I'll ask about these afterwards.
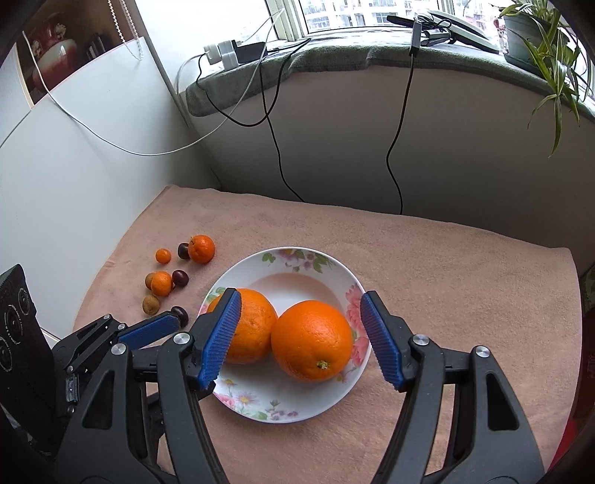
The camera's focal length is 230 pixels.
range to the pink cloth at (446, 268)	0.215 metres
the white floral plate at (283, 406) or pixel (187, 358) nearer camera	Pixel (187, 358)
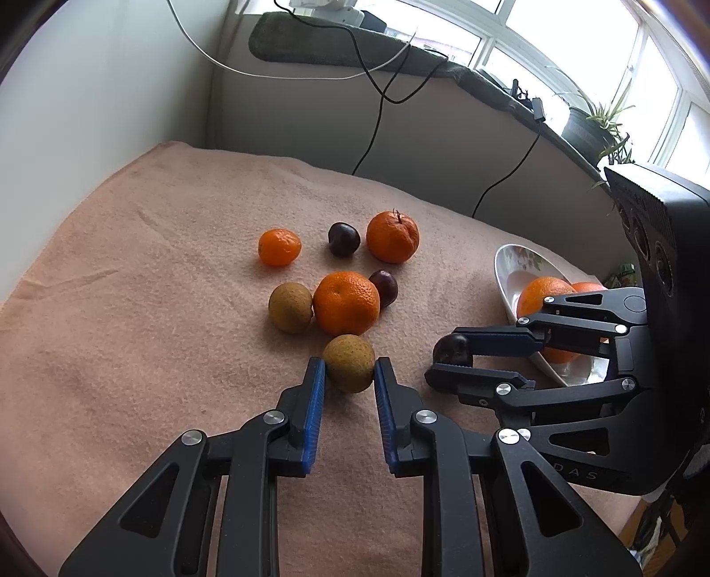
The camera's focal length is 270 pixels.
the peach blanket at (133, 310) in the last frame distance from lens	0.119 metres
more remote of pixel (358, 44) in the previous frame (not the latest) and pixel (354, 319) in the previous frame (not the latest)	Pixel (358, 44) in the previous frame (not the latest)
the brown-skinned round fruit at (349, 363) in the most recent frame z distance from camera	0.120 metres
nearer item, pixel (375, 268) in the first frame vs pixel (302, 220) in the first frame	Pixel (375, 268) in the first frame
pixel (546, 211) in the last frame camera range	0.456 metres
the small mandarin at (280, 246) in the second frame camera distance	0.163 metres
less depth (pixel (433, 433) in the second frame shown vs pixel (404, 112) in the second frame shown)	Pixel (433, 433) in the second frame shown
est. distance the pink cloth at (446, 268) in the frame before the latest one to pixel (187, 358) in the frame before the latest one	0.252 metres
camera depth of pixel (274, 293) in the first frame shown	0.246 metres
